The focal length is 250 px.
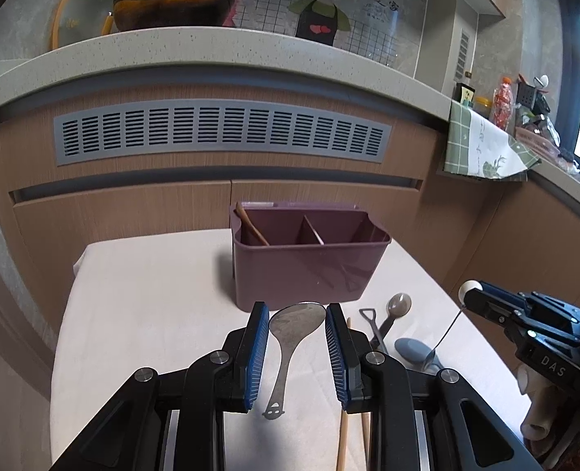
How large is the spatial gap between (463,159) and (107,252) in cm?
75.2

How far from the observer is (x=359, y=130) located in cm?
42.1

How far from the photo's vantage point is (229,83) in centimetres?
31.0

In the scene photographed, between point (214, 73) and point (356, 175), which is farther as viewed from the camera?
point (356, 175)

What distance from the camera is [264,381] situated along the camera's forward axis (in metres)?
0.226

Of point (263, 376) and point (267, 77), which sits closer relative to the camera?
point (263, 376)

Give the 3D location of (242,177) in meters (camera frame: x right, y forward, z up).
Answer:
(-0.079, 0.412, 0.097)

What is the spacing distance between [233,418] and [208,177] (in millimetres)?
345

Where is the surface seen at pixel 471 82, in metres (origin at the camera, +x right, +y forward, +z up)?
(0.833, 0.775, 0.721)

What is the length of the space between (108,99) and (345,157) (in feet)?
1.359

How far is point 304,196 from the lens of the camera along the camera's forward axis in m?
0.464

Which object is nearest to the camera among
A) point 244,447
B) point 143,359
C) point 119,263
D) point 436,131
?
point 244,447

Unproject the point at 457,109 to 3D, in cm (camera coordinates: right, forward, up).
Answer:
(37.3, 42.2, 28.7)

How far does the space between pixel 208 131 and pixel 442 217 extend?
668 mm

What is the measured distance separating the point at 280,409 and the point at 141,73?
0.444 m

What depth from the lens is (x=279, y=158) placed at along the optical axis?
1.326 feet

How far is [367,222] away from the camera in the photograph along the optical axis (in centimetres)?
33.9

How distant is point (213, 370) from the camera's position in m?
0.072

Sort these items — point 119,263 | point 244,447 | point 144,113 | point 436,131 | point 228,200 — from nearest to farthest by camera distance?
point 244,447
point 144,113
point 119,263
point 228,200
point 436,131

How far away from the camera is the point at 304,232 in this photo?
1.075 ft

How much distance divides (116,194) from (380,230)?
1.324ft

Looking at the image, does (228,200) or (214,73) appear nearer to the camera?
(214,73)

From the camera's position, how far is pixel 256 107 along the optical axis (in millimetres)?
344
